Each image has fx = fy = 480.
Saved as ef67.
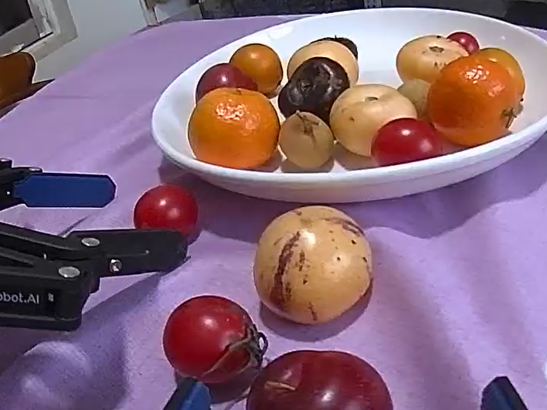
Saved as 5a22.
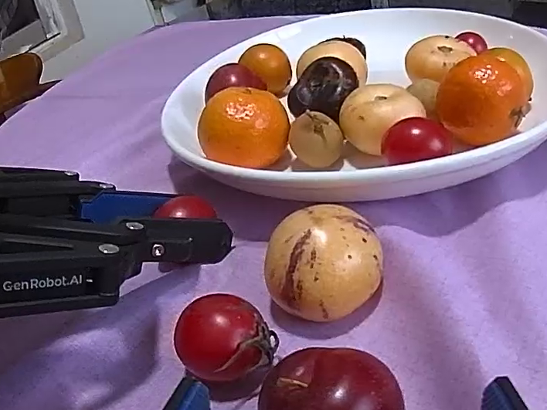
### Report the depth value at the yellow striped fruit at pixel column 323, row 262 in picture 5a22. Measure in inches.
approximately 6.5 inches

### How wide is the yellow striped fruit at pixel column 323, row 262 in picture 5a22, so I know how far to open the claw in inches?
approximately 1.7 inches

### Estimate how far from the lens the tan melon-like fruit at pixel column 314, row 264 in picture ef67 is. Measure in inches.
approximately 6.5 inches

